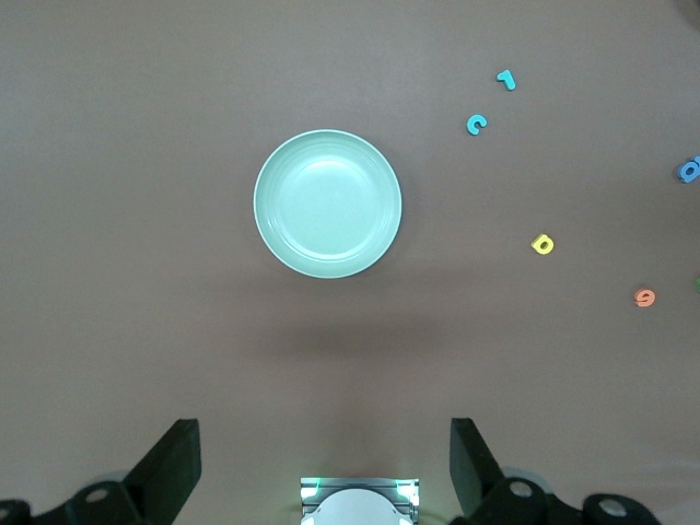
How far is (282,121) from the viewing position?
56.4 cm

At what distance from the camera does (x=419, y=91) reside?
551 mm

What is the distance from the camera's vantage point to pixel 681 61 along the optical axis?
21.15 inches

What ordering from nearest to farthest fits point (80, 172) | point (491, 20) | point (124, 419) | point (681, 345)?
point (491, 20) → point (80, 172) → point (681, 345) → point (124, 419)

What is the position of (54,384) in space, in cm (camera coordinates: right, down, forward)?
(-47.2, 18.5, 66.2)

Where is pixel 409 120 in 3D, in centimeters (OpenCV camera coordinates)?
(7.4, -19.4, 56.0)

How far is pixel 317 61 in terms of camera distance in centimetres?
54.6

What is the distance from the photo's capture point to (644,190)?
1.890 feet

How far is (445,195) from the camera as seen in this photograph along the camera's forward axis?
583 mm

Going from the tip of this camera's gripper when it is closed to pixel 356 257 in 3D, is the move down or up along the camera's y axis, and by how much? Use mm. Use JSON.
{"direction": "up", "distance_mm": 76}

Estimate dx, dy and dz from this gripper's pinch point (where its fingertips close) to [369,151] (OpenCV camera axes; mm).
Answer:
(31, -213, 387)

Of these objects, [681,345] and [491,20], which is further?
[681,345]

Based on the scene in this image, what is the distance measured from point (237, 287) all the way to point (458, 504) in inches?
20.08

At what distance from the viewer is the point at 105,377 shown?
65.8 centimetres

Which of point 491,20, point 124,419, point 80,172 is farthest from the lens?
point 124,419

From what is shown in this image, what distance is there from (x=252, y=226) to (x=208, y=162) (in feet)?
0.344

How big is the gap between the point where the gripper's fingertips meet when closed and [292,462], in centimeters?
58.9

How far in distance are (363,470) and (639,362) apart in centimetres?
45.9

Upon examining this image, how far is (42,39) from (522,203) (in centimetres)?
67.1

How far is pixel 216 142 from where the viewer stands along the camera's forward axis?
1.876 ft

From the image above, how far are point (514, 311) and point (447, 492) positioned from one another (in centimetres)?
32.8

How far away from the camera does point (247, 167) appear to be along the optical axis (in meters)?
0.579

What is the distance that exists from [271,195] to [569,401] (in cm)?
54.6

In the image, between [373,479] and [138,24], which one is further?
[373,479]

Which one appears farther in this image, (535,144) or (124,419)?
(124,419)

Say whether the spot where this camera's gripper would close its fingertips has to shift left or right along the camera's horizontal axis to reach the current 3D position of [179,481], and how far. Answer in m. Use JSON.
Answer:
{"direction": "left", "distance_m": 0.045}

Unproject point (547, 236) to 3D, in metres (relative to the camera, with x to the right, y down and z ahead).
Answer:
(0.272, -0.043, 0.593)
